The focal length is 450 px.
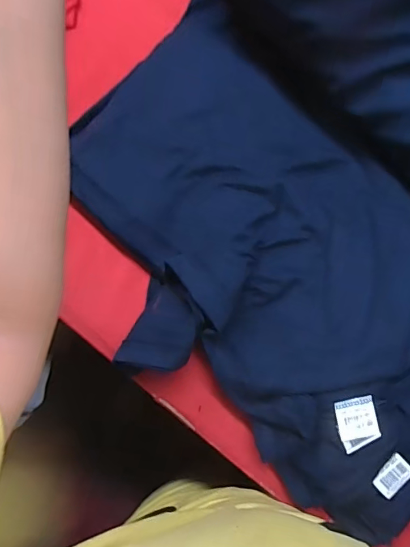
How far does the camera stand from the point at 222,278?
404 mm

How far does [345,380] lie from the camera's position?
0.368m

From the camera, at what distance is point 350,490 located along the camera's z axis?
0.361 meters

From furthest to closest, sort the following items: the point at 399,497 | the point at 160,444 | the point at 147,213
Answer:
the point at 160,444, the point at 147,213, the point at 399,497

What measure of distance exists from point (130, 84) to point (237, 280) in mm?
258

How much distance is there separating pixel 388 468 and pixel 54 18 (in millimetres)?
371

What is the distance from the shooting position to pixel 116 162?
0.478m

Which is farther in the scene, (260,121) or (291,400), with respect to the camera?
(260,121)

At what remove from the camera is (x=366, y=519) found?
1.179 feet

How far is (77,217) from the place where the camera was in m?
0.497

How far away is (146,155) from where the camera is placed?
475 millimetres

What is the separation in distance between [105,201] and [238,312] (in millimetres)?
169

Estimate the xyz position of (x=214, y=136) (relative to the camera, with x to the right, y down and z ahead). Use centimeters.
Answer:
(1.6, -13.8, 47.5)

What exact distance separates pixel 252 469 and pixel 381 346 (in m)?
0.170

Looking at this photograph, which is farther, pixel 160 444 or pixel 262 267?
pixel 160 444

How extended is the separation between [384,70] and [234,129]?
169mm

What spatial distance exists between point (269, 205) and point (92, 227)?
0.185 m

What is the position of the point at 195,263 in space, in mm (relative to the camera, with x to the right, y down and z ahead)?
(-3, -8, 420)

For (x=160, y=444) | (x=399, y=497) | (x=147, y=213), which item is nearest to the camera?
(x=399, y=497)

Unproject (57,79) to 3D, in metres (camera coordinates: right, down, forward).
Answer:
(-0.064, -0.089, 0.234)

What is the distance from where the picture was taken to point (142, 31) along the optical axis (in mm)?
568

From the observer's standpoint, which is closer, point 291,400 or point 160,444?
point 291,400

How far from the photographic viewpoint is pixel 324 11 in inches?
13.55
